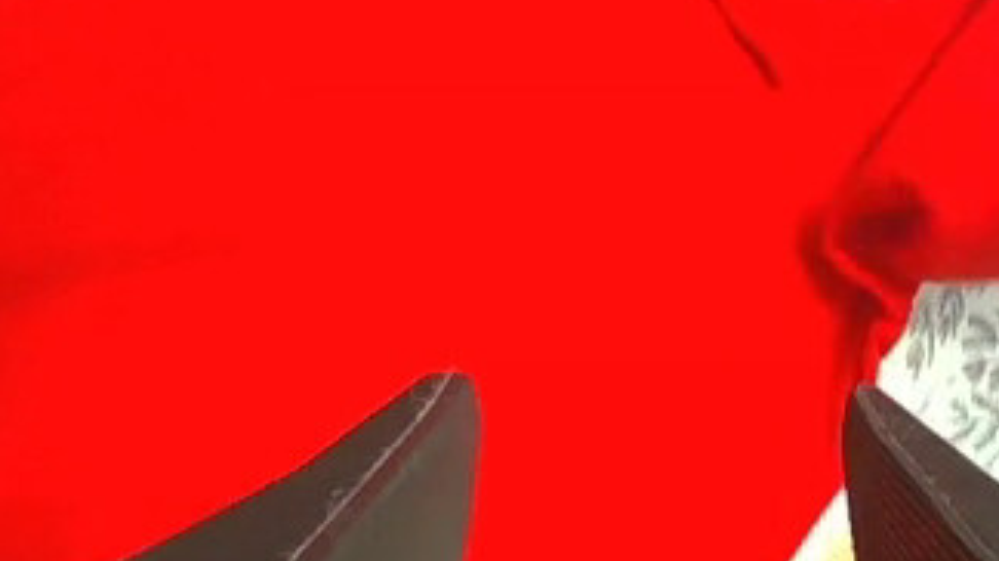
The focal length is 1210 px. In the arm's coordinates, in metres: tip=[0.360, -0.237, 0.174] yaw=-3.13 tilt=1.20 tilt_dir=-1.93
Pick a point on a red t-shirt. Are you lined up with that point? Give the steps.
Red t-shirt: pixel (257, 35)
Spot straight below the gripper: (183, 433)
Gap right in the image: about 0.009 m
Gap up in the image: about 0.092 m
Image right, in the arm's axes = (cos(yaw), sin(yaw)) = (cos(-3.13), sin(-3.13)) = (-1.000, -0.012)
Image up, in the arm's axes = (-sin(yaw), cos(yaw)) = (0.012, -1.000)
Move = gap right * image right + gap up * image up = 0.009 * (-1.000, -0.012) + 0.092 * (0.012, -1.000) = (-0.008, -0.092) m
Goal = tip + move = (0.360, -0.237) + (-0.008, -0.092) = (0.352, -0.329) m
Distance to move = sqrt((-0.008)^2 + (-0.092)^2) = 0.092 m
Lined up (within 0.02 m)? 0.092 >= 0.02, so no
